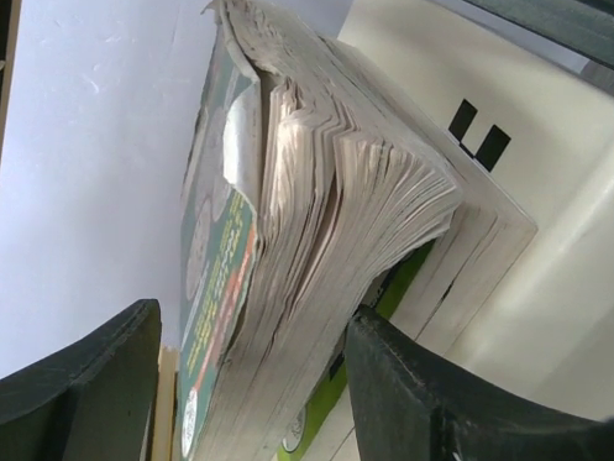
Q: I want the one farther from the camera, the surface at [126, 262] or the surface at [419, 318].
A: The surface at [126, 262]
Q: Please report the distance between the lens and the surface at [266, 202]. No need to be exact.
A: 122 millimeters
Q: Check which of the surface at [547, 392] and the surface at [423, 425] is farther from the camera.
A: The surface at [547, 392]
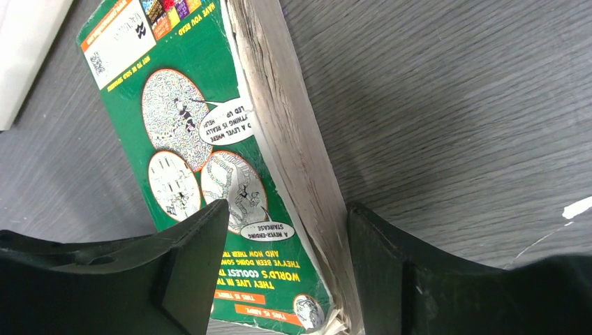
Q: I want the one farther from the camera, the surface at [433, 152] or the surface at [232, 241].
A: The surface at [232, 241]
Q: Please report the distance between the lens and the surface at [345, 204]. No need to be exact.
A: 150 millimeters
Q: Check which of the surface at [488, 221] and the surface at [190, 117] is farther from the camera.
A: The surface at [190, 117]
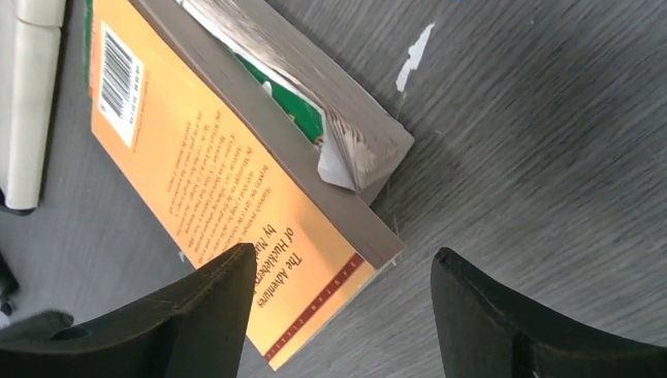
Q: Please report the distance between the lens and the surface at [538, 248]. No need to be exact.
A: 165 millimeters
Q: Check which of the surface at [417, 297] and the surface at [429, 31] is farther from the camera.
A: The surface at [417, 297]
